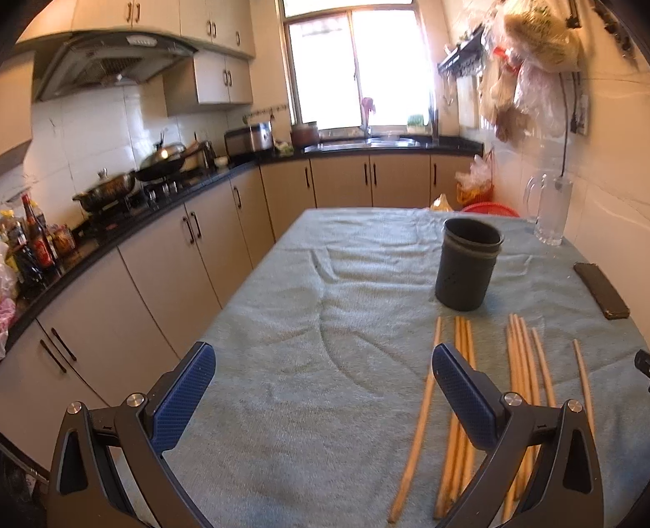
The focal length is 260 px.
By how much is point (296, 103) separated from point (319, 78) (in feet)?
0.981

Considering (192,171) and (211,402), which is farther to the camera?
(192,171)

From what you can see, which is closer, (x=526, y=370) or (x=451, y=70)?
(x=526, y=370)

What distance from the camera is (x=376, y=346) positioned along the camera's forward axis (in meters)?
0.270

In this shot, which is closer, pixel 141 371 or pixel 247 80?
pixel 141 371

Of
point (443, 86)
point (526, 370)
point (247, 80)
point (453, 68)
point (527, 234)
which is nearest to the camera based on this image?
point (526, 370)

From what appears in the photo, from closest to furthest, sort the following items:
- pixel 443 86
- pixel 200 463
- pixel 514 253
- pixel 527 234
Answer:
pixel 200 463, pixel 514 253, pixel 527 234, pixel 443 86

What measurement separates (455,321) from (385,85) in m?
2.062

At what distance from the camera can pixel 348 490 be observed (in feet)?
0.454

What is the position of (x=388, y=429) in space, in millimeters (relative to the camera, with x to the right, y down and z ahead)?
(56, 143, 183)

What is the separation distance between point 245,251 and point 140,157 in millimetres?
920

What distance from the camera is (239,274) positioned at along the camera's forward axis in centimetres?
144.2

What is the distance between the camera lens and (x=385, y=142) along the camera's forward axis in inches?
59.55

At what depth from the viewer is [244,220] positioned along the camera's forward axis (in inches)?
58.09

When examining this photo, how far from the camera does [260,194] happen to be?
163.0 cm

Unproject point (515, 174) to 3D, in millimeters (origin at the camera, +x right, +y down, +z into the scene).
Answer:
(844, -403, 854)

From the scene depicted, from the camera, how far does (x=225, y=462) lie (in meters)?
0.160

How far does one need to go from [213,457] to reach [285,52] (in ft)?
7.947

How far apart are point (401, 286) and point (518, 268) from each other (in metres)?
0.230

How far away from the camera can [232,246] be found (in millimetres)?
1356

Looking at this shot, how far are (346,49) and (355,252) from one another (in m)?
2.069

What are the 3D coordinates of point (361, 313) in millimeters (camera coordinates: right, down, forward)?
(46, 62, 320)

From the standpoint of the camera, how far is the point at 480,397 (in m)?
0.065
